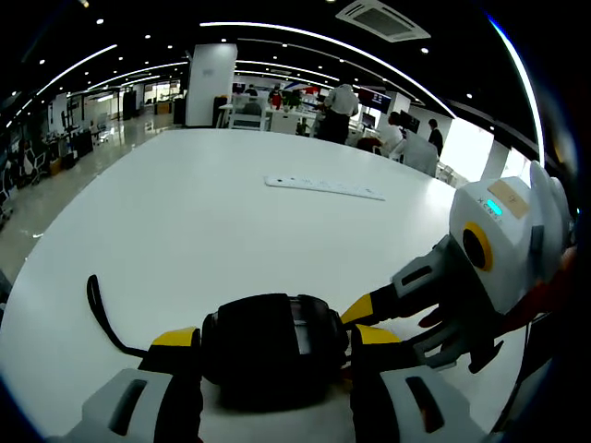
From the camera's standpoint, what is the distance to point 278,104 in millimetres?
3020

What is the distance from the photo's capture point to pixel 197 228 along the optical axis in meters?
0.243

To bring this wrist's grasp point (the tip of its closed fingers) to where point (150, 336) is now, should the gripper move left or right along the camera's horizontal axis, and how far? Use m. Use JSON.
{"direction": "left", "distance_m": 0.120}

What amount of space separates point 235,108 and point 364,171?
2.512m

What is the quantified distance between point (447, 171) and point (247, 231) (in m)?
5.787

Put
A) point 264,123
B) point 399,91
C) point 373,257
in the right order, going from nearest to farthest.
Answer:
point 373,257 → point 264,123 → point 399,91

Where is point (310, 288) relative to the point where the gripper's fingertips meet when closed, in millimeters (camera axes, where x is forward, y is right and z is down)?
(88, 25, 1)

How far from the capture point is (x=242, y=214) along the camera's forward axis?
28.5 centimetres

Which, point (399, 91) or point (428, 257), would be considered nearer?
point (428, 257)

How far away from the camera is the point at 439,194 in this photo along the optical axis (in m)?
0.712

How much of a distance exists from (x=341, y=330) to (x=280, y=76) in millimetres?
7092

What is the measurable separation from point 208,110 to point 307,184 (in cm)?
510.4

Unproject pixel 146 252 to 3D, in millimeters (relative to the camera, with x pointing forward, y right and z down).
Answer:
(193, -164, 23)

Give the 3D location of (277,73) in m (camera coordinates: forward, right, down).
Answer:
(4.871, -0.199, -5.208)

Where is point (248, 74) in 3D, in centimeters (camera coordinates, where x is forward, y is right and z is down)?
(478.0, -112.4, -514.1)

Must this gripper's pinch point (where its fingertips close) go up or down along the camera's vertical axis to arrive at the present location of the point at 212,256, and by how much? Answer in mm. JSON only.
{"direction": "up", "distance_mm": 32}

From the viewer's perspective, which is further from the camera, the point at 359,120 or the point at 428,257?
the point at 359,120

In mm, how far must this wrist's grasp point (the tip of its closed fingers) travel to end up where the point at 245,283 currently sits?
89

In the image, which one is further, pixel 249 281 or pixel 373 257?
pixel 373 257

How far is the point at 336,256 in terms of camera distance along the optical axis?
0.251 meters

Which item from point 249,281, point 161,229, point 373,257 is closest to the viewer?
point 249,281

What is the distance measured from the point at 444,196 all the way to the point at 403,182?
13.77 inches

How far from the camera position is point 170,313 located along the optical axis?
148mm

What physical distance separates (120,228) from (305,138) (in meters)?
0.831

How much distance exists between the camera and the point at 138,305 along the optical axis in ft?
0.469

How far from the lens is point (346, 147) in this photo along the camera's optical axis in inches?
35.72

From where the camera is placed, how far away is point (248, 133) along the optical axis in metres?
0.748
